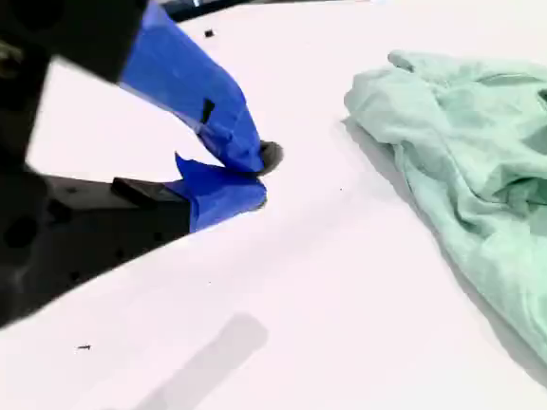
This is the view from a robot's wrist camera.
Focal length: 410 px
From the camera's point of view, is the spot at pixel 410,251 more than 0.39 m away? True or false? false
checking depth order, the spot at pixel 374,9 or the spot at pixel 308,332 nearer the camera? I'd say the spot at pixel 308,332.
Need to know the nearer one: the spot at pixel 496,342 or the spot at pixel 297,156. The spot at pixel 496,342 is closer to the camera.
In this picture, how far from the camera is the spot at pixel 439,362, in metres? Roughly 0.116 m from the viewpoint.
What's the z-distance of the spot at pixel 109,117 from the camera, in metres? The spot at pixel 109,117 sits about 0.421 m away.
